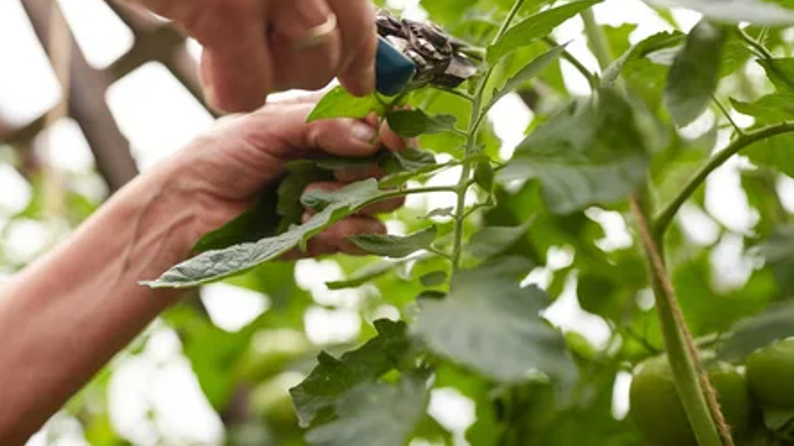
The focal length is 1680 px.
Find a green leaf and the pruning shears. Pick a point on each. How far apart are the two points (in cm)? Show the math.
Green leaf: pixel (273, 244), depth ≈ 81.1 cm
Pruning shears: pixel (418, 56), depth ≈ 88.8 cm
Gap across the image ≈ 12.0 cm
Depth gap = 88.8 - 81.1 = 7.7 cm
Distance = √(gap across the image² + depth gap²) = √(12.0² + 7.7²) = 14.3 cm
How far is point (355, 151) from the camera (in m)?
0.962
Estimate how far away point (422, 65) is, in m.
0.889
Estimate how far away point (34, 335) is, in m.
1.194
